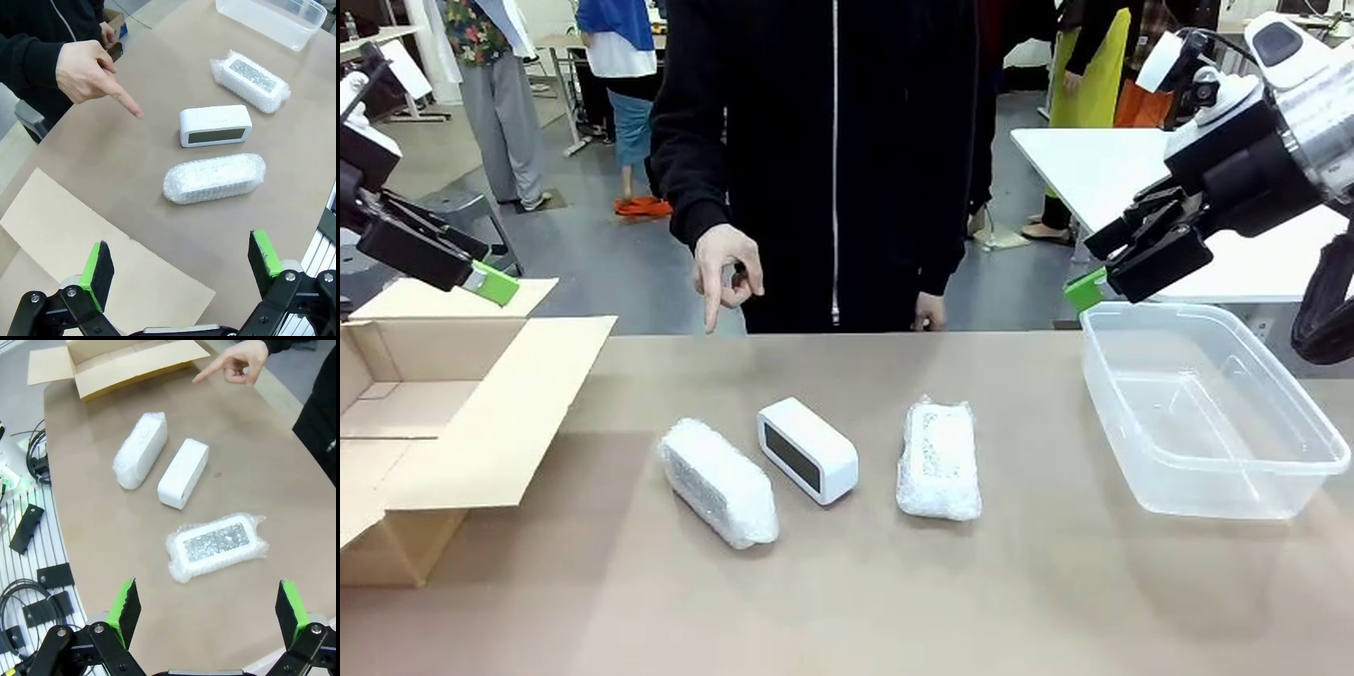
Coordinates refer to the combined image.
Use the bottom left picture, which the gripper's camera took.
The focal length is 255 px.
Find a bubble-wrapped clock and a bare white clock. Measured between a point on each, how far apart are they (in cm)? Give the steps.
Bubble-wrapped clock: pixel (216, 543), depth ≈ 42.5 cm
Bare white clock: pixel (184, 473), depth ≈ 45.9 cm
Gap in the image plane ≈ 13.4 cm
Depth gap = 45.9 - 42.5 = 3.4 cm
Distance = sqrt(gap in the image plane^2 + depth gap^2) = sqrt(13.4^2 + 3.4^2) = 13.8 cm
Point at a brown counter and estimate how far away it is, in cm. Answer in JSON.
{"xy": [285, 480], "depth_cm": 53.7}
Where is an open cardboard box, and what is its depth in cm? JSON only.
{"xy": [131, 364], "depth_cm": 55.0}
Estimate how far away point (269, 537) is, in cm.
48.5
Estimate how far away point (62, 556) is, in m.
0.611
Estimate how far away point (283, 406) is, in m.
1.830
